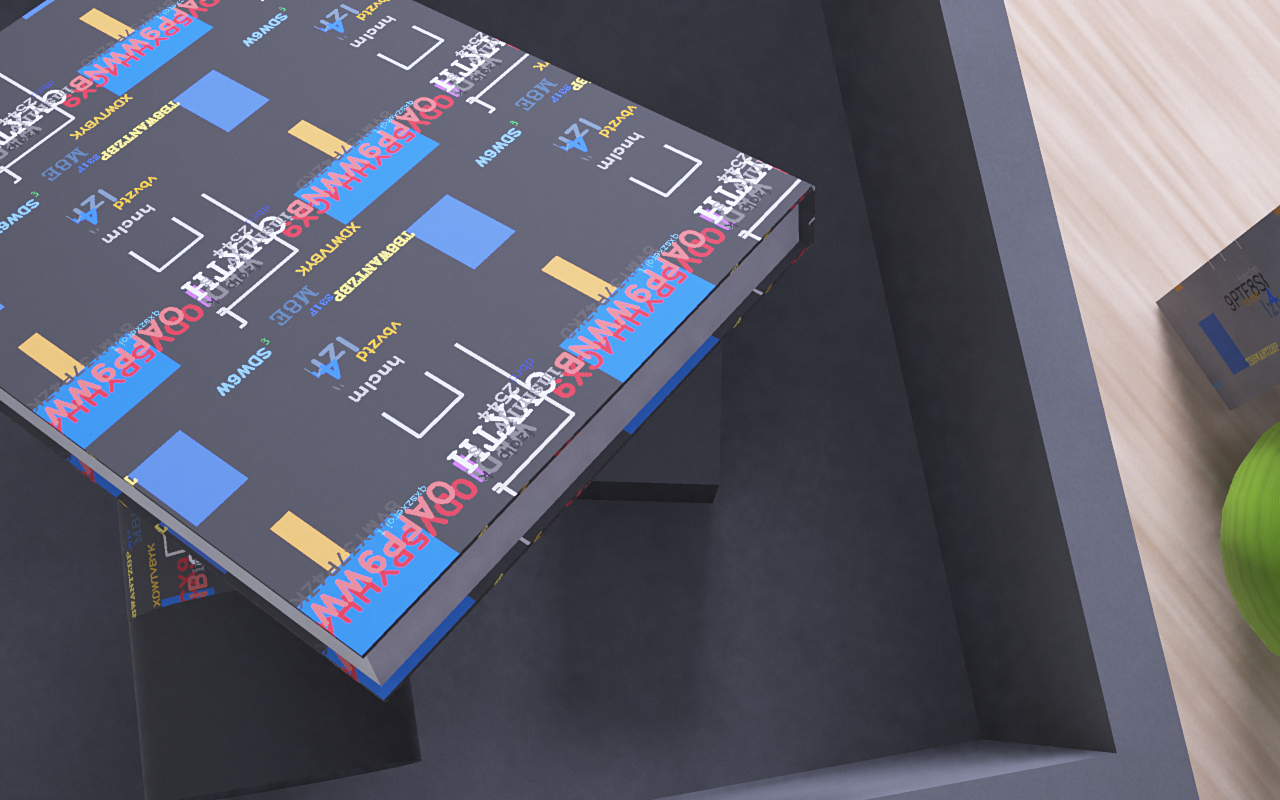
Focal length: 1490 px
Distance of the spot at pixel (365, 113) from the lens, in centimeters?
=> 30 cm
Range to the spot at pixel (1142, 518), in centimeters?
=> 42 cm
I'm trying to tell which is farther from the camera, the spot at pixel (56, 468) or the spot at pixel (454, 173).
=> the spot at pixel (56, 468)
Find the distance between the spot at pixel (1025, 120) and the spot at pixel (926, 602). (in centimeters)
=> 15 cm
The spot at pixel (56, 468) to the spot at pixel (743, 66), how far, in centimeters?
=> 23 cm
